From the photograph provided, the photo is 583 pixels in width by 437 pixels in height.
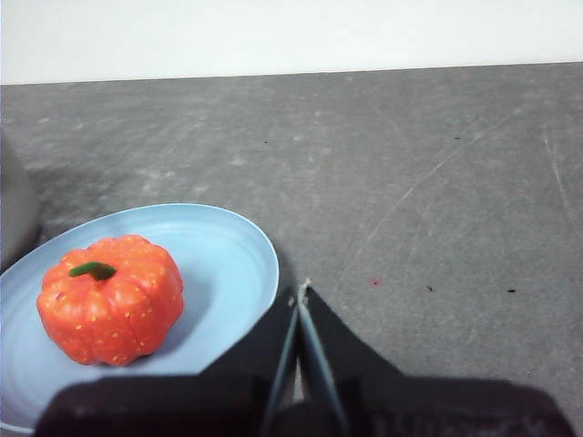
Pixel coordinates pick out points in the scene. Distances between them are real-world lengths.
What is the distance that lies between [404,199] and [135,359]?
0.255 m

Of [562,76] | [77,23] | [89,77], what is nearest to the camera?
[562,76]

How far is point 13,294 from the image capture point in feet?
0.958

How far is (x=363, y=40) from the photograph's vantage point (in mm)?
697

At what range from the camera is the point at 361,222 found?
354mm

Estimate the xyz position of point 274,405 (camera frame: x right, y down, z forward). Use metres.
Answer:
(-0.005, 0.037, 0.081)

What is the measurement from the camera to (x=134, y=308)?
0.737ft

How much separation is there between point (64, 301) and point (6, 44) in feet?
2.621

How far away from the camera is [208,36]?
2.384 feet

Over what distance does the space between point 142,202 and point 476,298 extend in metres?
0.313

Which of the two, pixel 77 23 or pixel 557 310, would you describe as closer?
pixel 557 310

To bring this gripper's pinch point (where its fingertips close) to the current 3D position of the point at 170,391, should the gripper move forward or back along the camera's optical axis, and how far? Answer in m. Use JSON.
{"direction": "back", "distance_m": 0.079}

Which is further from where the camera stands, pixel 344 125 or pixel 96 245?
pixel 344 125

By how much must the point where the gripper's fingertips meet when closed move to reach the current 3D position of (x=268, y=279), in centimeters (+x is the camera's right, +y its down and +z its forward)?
(-2.1, 1.7, 15.4)

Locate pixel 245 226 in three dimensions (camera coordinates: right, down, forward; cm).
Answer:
(-4.2, 0.7, 32.6)

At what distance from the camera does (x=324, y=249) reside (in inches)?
12.96

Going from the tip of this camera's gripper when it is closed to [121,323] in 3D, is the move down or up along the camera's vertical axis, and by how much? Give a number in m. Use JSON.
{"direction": "down", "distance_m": 0.032}

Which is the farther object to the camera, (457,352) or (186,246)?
(186,246)

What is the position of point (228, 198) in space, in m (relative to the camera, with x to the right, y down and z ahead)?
(-0.070, -0.018, 0.404)

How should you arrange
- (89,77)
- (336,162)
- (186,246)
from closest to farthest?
(186,246) → (336,162) → (89,77)

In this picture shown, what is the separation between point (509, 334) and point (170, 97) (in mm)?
605

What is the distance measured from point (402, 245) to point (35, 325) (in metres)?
0.270

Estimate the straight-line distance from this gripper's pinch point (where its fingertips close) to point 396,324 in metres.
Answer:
0.150

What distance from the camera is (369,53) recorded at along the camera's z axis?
70.7 cm

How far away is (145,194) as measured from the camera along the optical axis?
0.423 metres

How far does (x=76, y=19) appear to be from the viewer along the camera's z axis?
739 millimetres

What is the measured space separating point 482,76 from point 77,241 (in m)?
0.605
